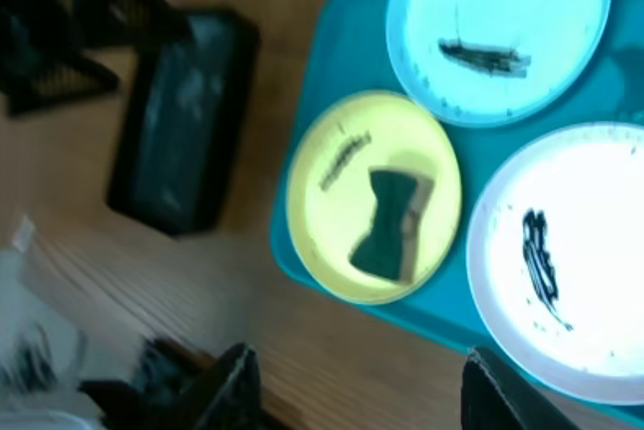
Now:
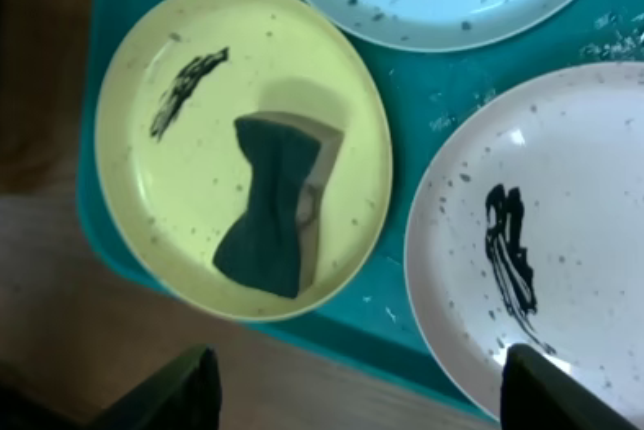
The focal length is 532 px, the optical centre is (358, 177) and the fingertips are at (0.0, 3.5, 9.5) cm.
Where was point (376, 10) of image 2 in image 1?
[457, 108]
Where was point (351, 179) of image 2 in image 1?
[438, 211]
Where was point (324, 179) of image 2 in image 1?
[421, 209]
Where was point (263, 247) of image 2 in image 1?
[379, 247]
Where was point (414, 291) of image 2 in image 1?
[474, 285]
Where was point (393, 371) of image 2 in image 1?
[460, 344]
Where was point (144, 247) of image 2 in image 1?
[307, 254]
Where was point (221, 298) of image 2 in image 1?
[351, 287]
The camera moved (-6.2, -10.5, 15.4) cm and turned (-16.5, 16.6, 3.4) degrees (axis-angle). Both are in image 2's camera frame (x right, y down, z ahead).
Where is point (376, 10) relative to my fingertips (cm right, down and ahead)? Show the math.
In image 1: (457, 108)
Lens distortion: small
Without the rotation = (457, 108) rotated by (16.5, -16.6, -3.4) degrees = (293, -60)
Shift in x = 293 - 376 = -83 px
Pixels from centre = 293 - 358 = -65 px
Depth = (focal length · move right - pixels from centre · move ahead) / shift = (532 · (-6.2) - (-65) · 15.4) / (-83) = (-3298.4 - (-1001)) / (-83) = -2297.4 / (-83) = 27.7 cm
Right of the camera = (x - centre x) · depth / focal length = (376 - 358) · 27.7 / 532 = 0.9 cm
Down from the camera = (y - centre y) · depth / focal length = (10 - 177) · 27.7 / 532 = -8.7 cm
Offset = (right, down, depth) - fingertips = (0.9, -8.7, 27.7) - (0.0, 3.5, 9.5) = (0.9, -12.2, 18.2) cm
Between the fingers? no
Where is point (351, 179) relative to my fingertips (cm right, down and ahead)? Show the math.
In image 1: (438, 211)
Lens distortion: small
Without the rotation = (438, 211) rotated by (16.5, -16.6, -3.4) degrees = (279, 54)
Shift in y = 54 - 179 = -125 px
Pixels from centre = 54 - 177 = -123 px
Depth = (focal length · move down - pixels from centre · move ahead) / shift = (532 · (-10.5) - (-123) · 15.4) / (-125) = (-5586 - (-1894.2)) / (-125) = -3691.8 / (-125) = 29.5 cm
Right of the camera = (x - centre x) · depth / focal length = (351 - 358) · 29.5 / 532 = -0.4 cm
Down from the camera = (y - centre y) · depth / focal length = (179 - 177) · 29.5 / 532 = 0.1 cm
Offset = (right, down, depth) - fingertips = (-0.4, 0.1, 29.5) - (0.0, 3.5, 9.5) = (-0.4, -3.4, 20.0) cm
Between the fingers? no
